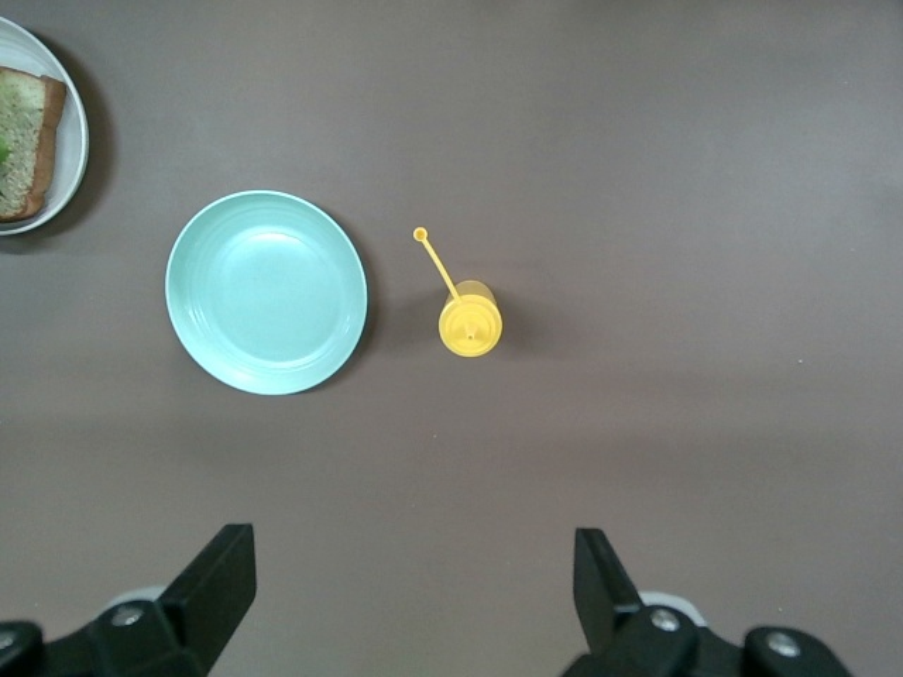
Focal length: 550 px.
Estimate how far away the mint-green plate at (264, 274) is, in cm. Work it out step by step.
True size: about 20.0 cm
Edge pixels: (265, 191), (265, 394)
Size in pixels = 394 - 191 = 203 px
Depth = focal length * true size / size in pixels = 550 * 20.0 / 203 = 54.2 cm
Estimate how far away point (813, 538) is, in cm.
58.6
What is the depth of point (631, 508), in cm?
58.4
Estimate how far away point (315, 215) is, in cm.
51.7
